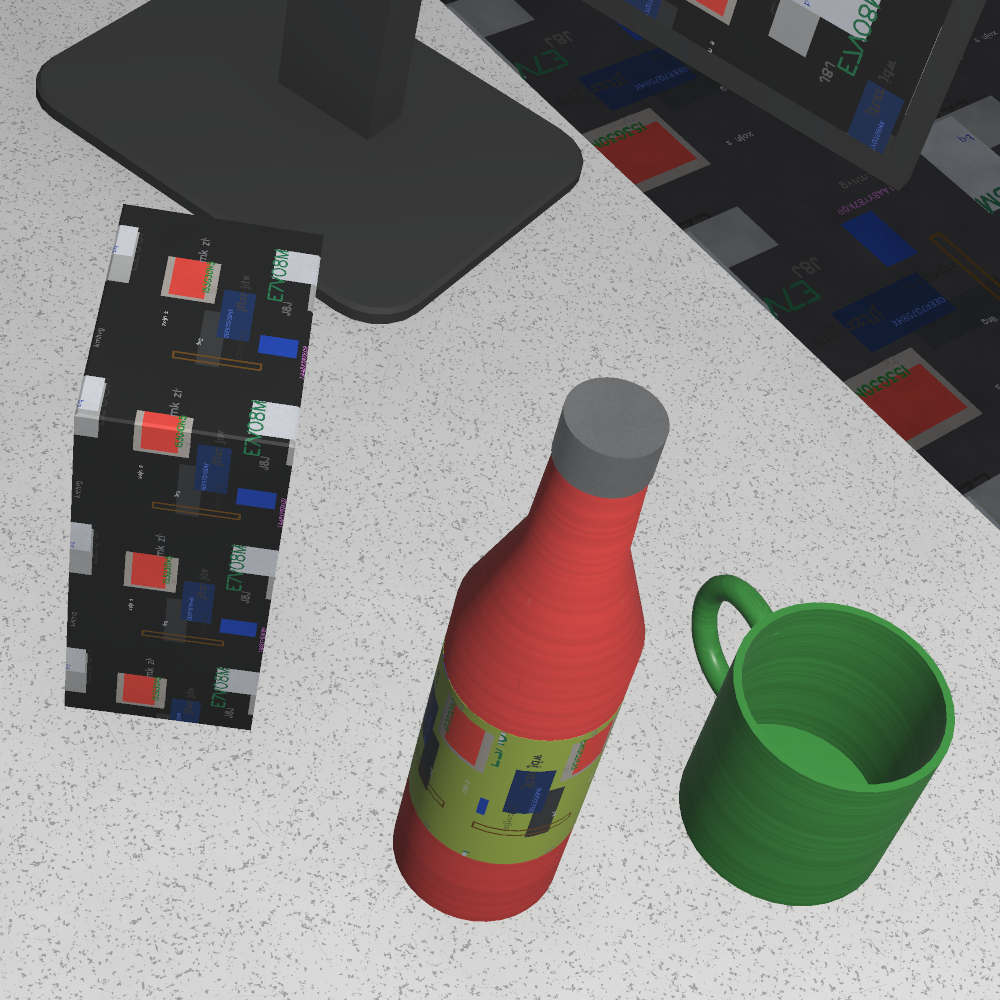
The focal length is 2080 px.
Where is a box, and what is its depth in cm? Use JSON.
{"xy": [185, 464], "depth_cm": 64.7}
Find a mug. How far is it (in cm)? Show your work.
Location: (824, 719)
Opposite edges: (763, 899), (840, 604)
Apparent span = √((840 - 763)² + (899 - 604)²) = 305 px
Physical span ≈ 11.0 cm
Depth = focal length · physical span / apparent span = 2080 · 11.0 / 305 = 75.0 cm
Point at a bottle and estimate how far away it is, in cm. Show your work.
Location: (534, 669)
Opposite edges: (451, 614), (629, 682)
Apparent span = √((629 - 451)² + (682 - 614)²) = 191 px
Physical span ≈ 5.8 cm
Depth = focal length · physical span / apparent span = 2080 · 5.8 / 191 = 63.2 cm
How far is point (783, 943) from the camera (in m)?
0.74
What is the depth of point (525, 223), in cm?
95.7
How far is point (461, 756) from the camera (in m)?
0.66
